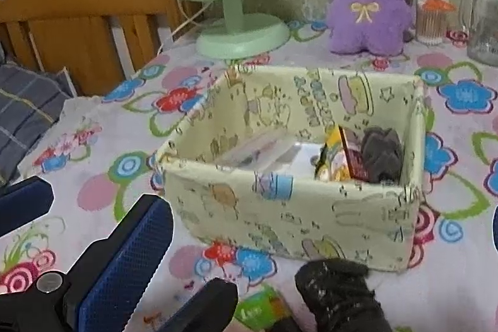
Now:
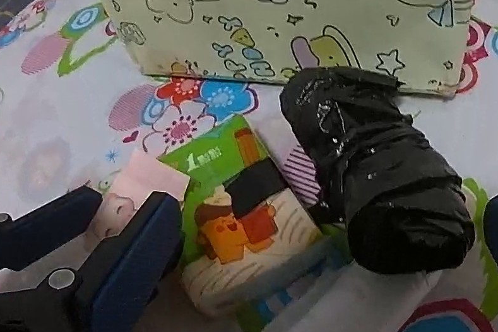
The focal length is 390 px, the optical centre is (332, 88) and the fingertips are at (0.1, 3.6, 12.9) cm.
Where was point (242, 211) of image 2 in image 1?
out of view
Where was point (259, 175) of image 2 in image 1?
[284, 325]
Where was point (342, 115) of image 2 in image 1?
[332, 296]
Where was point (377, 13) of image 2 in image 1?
[356, 233]
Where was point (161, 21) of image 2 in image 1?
[213, 216]
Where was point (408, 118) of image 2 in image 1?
[371, 293]
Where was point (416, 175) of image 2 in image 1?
out of view
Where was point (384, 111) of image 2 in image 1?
[357, 290]
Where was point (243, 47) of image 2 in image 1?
[270, 238]
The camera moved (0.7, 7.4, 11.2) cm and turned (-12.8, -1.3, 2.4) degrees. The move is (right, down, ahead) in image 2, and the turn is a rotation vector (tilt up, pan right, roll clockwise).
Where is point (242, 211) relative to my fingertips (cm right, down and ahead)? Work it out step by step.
Match in image 1: out of view, so can't triangulate
Depth: about 13.4 cm
Right of the camera: about -3.3 cm
Down from the camera: about 4.4 cm
Offset = (right, down, depth) - fingertips = (-3.3, 4.4, 13.4) - (0.1, 3.6, 12.9) = (-3.4, 0.8, 0.5) cm
Would closing now pinch that exact spot? maybe
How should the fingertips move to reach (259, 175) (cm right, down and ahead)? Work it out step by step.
Match in image 1: (284, 325)
Lens distortion: too large to triangulate
Depth: about 14.5 cm
Right of the camera = (x - centre x) * depth / focal length = (259 - 332) * 14.5 / 390 = -2.7 cm
Down from the camera = (y - centre y) * depth / focal length = (175 - 88) * 14.5 / 390 = 3.2 cm
Offset = (right, down, depth) - fingertips = (-2.7, 3.2, 14.5) - (0.1, 3.6, 12.9) = (-2.8, -0.4, 1.6) cm
Would closing now pinch that exact spot? no
